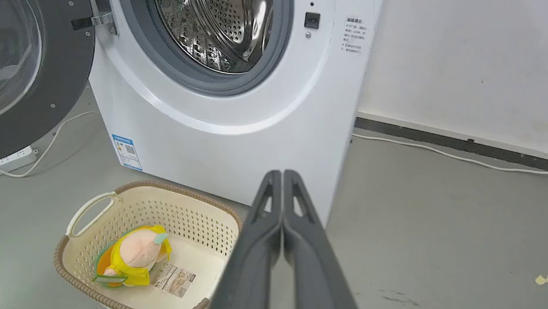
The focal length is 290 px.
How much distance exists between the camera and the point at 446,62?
88.5 centimetres

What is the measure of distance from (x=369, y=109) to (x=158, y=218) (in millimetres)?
802

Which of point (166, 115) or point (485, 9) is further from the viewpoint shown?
point (485, 9)

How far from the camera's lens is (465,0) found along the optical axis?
2.567 ft

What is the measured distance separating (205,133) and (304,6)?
13.15 inches

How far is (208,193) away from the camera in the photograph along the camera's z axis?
0.786m

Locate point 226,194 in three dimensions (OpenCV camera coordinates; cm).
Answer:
(-12.3, 10.2, 74.4)

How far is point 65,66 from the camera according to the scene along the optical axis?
543 mm

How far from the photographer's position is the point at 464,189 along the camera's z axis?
34.40 inches

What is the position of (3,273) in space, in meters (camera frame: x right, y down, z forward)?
(-0.591, 0.260, 0.600)

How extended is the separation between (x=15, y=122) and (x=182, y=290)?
444mm

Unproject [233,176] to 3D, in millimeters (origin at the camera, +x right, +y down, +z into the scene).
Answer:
(-98, 51, 692)

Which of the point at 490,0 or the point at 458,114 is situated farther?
the point at 458,114

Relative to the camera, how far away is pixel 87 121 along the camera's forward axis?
3.585 ft

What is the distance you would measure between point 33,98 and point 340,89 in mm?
550

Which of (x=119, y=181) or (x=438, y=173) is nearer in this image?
(x=119, y=181)

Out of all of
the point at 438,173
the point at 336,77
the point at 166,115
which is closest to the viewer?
the point at 336,77

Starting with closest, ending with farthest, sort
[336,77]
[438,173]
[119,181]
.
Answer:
1. [336,77]
2. [119,181]
3. [438,173]

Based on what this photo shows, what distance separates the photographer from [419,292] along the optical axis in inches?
24.17

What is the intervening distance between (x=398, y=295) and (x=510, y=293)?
10.23 inches

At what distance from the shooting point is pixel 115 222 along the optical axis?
601 millimetres

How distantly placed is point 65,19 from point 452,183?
3.485 ft

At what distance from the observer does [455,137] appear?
100.0cm
